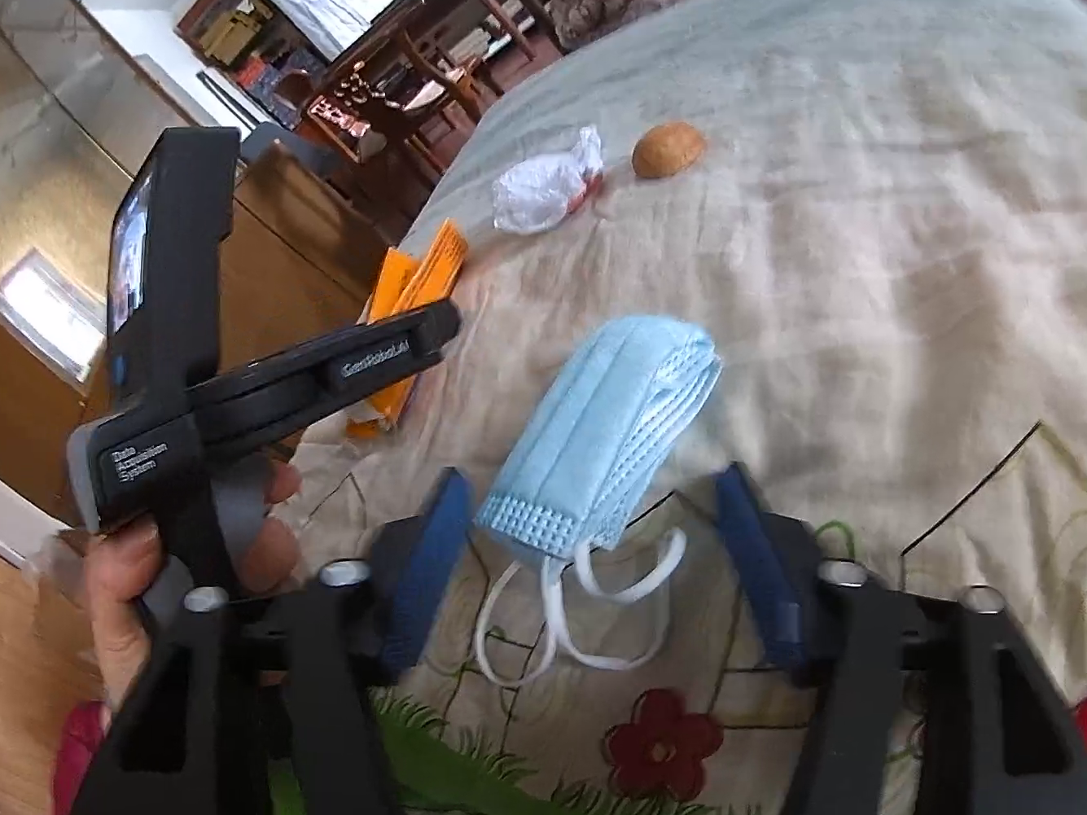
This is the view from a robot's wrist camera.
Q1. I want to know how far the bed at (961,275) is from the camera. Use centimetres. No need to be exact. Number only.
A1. 10

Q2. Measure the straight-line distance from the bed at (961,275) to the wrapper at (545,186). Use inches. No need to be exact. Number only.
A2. 6

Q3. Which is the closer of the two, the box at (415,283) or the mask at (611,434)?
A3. mask

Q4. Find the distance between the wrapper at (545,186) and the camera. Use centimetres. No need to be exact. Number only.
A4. 20

